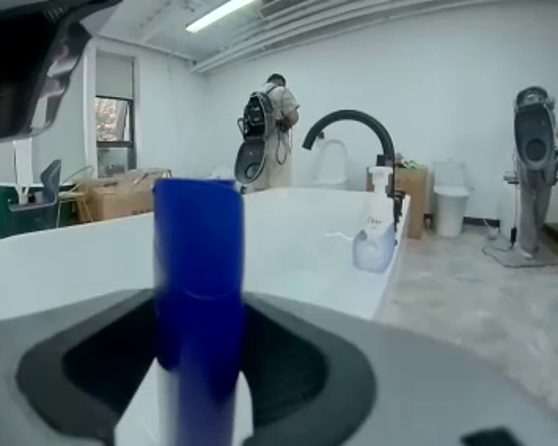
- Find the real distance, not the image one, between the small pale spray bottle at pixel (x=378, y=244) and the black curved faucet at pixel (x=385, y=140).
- Roughly 22 cm
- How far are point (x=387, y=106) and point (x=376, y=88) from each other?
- Roughly 25 cm
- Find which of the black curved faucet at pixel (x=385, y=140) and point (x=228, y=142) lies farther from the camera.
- Point (x=228, y=142)
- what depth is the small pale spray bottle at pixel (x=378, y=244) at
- Roughly 37 cm
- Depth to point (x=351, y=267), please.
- Roughly 43 cm
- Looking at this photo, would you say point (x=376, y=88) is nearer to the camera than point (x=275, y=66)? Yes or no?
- Yes
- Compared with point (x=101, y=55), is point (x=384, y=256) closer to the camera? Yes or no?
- Yes
